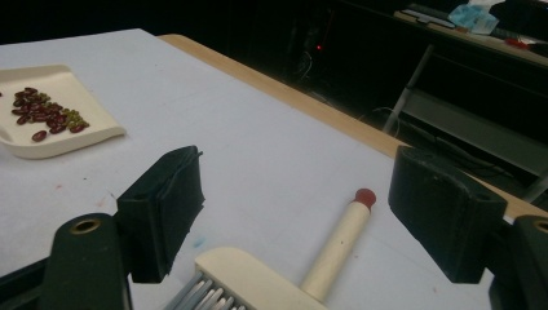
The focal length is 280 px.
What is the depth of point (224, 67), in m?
0.56
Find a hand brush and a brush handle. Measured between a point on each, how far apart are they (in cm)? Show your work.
Hand brush: pixel (234, 283), depth ≈ 19.1 cm
Brush handle: pixel (321, 278), depth ≈ 21.0 cm
Gap across the image ≈ 6.2 cm
Depth gap = 21.0 − 19.1 = 1.9 cm
Total distance = √(gap across the image² + depth gap²) = √(6.2² + 1.9²) = 6.5 cm
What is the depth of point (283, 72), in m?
1.65
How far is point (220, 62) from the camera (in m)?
0.57
